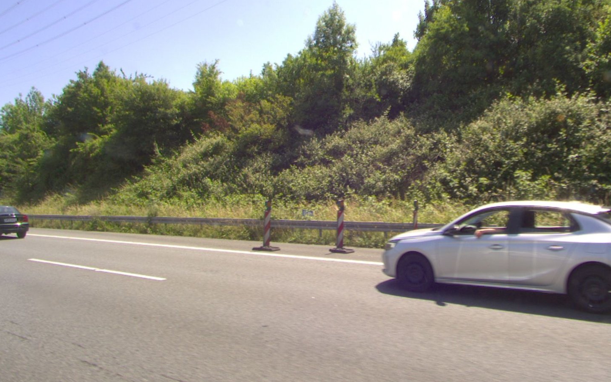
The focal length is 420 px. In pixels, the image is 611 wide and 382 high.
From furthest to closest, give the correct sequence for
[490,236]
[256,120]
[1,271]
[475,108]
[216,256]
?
[256,120] → [475,108] → [216,256] → [1,271] → [490,236]

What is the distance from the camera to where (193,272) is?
9005 mm

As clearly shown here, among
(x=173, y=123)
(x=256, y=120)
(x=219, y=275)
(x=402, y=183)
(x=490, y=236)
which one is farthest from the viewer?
(x=173, y=123)

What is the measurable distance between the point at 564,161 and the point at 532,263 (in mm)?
10450

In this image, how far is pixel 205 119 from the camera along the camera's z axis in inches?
1402

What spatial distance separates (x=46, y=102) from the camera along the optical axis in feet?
166

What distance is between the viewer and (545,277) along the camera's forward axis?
548 cm

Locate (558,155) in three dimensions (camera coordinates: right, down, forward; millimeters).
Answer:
(9108, -1225, 14223)

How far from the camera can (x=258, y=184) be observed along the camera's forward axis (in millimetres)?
22380

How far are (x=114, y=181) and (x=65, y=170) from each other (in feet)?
24.6

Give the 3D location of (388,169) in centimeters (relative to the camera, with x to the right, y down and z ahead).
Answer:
(382, -96, 1871)

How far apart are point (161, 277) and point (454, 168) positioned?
11652 millimetres

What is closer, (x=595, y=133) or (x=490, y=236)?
(x=490, y=236)

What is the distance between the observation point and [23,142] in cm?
4475

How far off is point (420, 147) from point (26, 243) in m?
16.1

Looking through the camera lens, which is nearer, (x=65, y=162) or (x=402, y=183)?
(x=402, y=183)

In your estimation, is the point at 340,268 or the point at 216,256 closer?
the point at 340,268

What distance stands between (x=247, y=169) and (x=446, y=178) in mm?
11709

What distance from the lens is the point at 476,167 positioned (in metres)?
15.3

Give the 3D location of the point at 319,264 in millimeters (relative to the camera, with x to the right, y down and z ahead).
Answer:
(356, 1675, 9786)

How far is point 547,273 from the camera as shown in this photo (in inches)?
214

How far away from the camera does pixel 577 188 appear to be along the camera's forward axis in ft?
42.9

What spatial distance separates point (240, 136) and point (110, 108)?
67.3 feet
